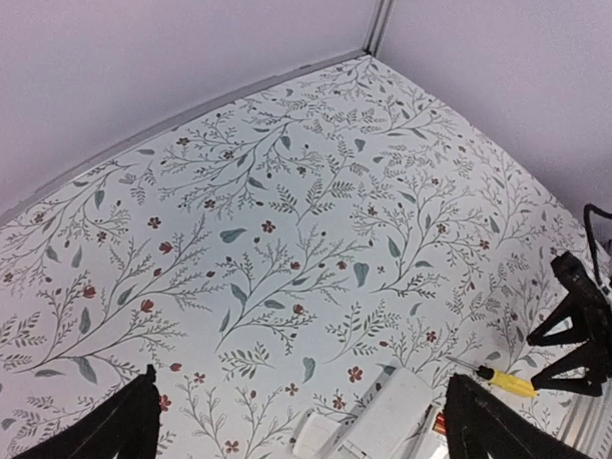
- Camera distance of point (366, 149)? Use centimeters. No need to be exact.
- 52 centimeters
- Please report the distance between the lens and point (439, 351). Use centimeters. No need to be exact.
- 36 centimeters
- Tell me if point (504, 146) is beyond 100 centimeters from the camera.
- No
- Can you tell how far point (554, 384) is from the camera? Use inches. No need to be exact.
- 10 inches
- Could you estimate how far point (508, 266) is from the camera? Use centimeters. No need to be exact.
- 45 centimeters
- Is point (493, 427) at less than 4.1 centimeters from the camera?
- No
